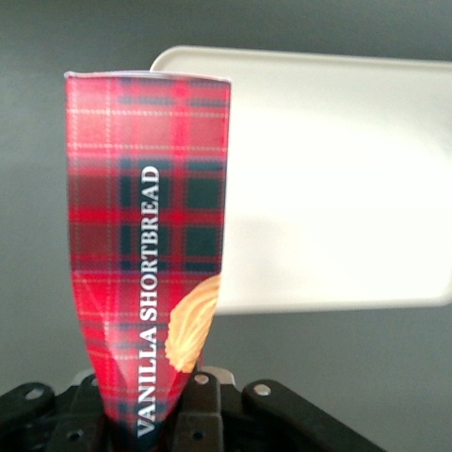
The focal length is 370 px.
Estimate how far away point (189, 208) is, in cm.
9.4
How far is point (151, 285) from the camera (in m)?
0.10
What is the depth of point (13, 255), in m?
0.37
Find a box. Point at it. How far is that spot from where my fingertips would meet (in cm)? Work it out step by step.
Where the fingertips would meet: pixel (155, 347), depth ≈ 16.3 cm
Box: pixel (147, 255), depth ≈ 9.5 cm
Ahead = object depth - fingertip depth = 9.5 - 16.3 = -6.8 cm
Right of the fingertips ≈ 0.3 cm
Down from the fingertips ≈ -4.6 cm
Total distance = √(ahead² + right² + down²) = √((-6.8)² + 0.3² + (-4.6)²) = 8.2 cm
